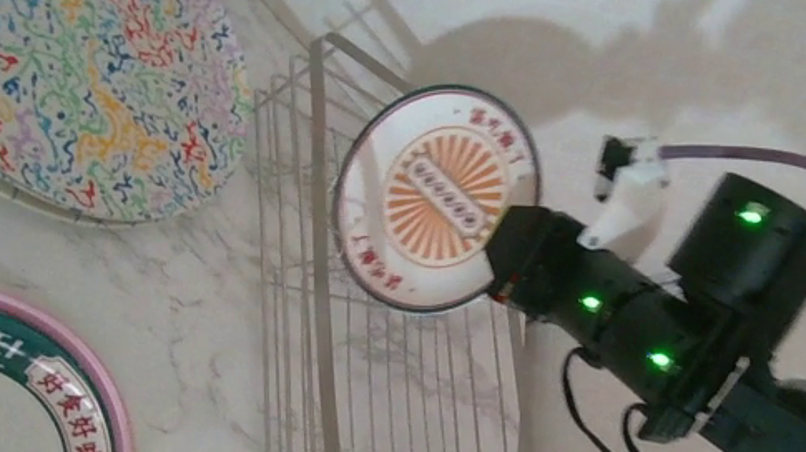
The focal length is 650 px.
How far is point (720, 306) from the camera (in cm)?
32.8
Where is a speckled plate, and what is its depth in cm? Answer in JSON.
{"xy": [95, 88], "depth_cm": 42.9}
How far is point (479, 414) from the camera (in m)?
0.83
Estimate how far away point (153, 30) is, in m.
0.48
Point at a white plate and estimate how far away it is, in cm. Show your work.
Pixel: (437, 167)
Endpoints: (374, 295), (490, 97)
Size in pixels = sqrt((490 - 374)**2 + (295 - 97)**2) = 229 px
Real size ~ 17.7 cm
Distance from the camera = focal length * real size / size in pixels = 650 * 17.7 / 229 = 50.2 cm
